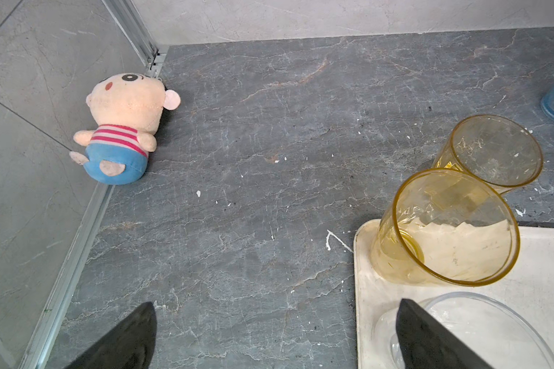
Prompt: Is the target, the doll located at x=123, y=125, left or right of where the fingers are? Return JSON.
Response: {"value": "left"}

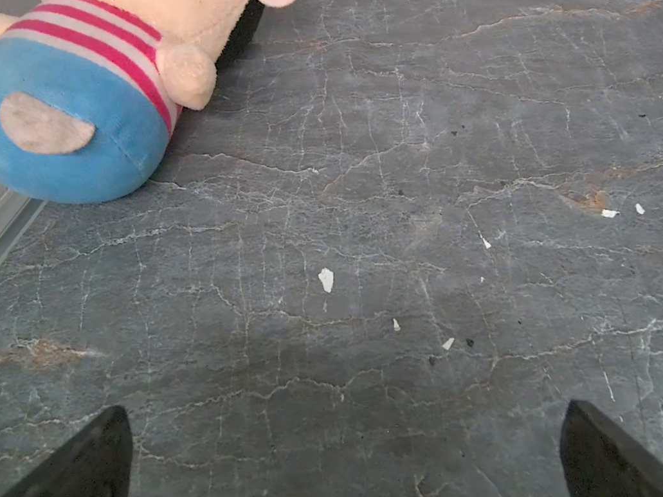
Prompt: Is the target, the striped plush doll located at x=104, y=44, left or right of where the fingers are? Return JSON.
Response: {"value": "left"}

